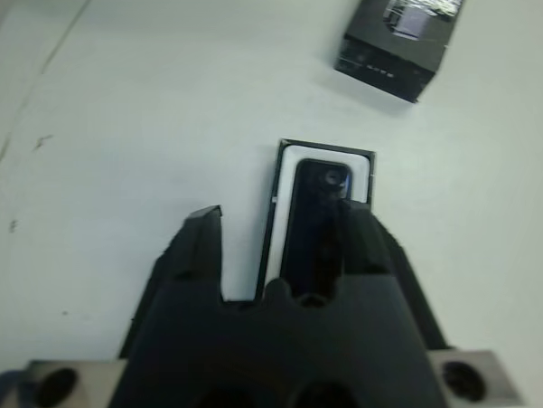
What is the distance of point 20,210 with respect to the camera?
155 mm

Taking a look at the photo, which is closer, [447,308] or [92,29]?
[447,308]

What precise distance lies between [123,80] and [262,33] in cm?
9.2

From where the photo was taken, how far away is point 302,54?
0.176 meters

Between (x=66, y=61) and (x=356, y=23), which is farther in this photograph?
(x=66, y=61)

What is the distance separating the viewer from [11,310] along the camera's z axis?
142 mm

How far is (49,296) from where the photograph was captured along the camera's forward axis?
5.67 inches

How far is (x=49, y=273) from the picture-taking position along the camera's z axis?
0.147 m

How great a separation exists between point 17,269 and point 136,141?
0.310ft

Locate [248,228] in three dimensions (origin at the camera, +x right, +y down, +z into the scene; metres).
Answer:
(-0.013, 0.014, 0.151)

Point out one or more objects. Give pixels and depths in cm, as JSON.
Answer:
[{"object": "box", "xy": [326, 151], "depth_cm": 13.7}]

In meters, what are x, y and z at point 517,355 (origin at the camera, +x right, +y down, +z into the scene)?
(0.133, 0.082, 0.132)

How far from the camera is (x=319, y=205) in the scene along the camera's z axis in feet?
0.431

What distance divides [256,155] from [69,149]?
109 mm

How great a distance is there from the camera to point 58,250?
0.150 m

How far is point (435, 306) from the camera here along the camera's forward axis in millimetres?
139

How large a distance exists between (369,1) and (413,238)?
0.136 m
